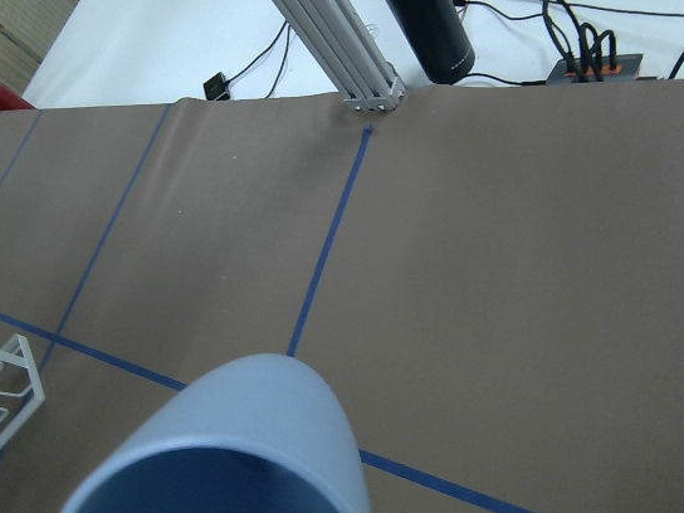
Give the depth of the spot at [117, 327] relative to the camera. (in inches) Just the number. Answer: 31.4
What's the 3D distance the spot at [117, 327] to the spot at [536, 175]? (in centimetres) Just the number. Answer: 58.0
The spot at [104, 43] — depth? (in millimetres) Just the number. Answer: 1295
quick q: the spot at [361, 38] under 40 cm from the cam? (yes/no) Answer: No
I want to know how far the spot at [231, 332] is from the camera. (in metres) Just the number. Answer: 0.675
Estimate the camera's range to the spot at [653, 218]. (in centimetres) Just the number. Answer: 47.6
